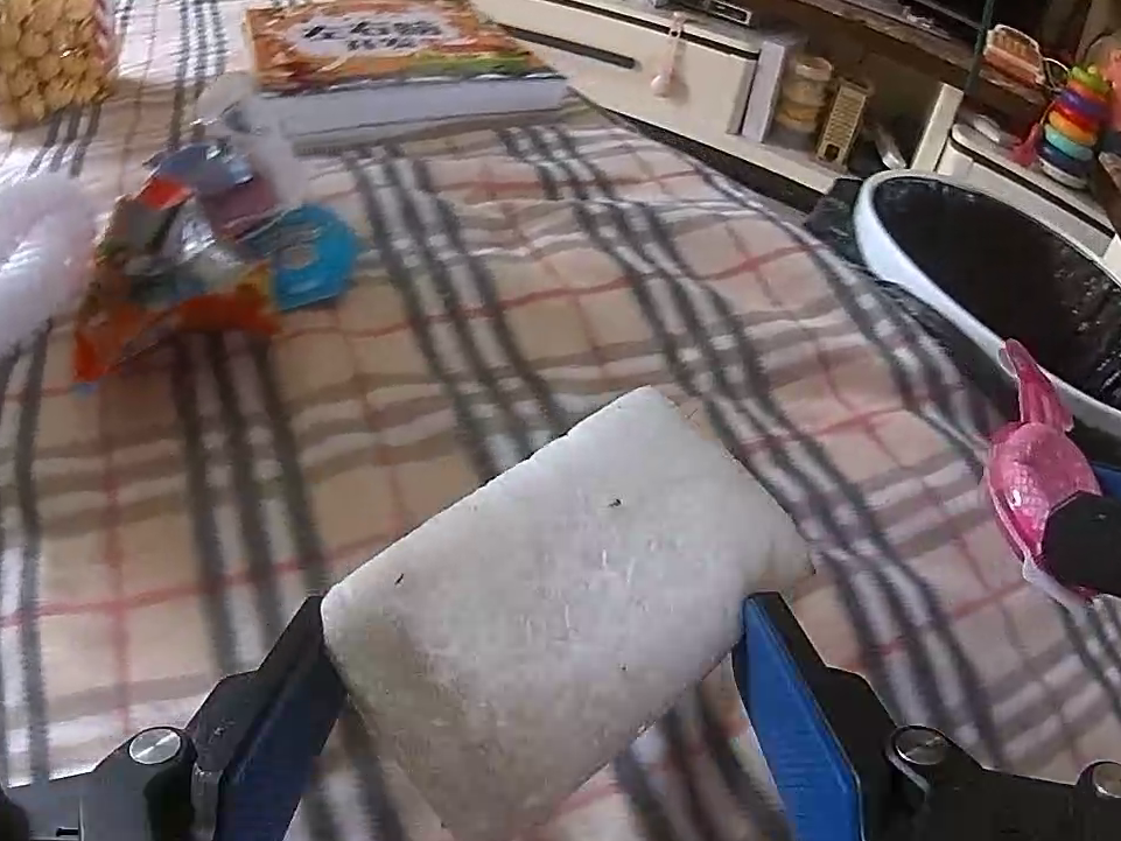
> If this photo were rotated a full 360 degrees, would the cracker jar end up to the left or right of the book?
left
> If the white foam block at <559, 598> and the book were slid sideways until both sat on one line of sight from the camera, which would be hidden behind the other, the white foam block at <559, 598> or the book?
the book
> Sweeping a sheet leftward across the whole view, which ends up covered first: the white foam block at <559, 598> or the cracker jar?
the white foam block
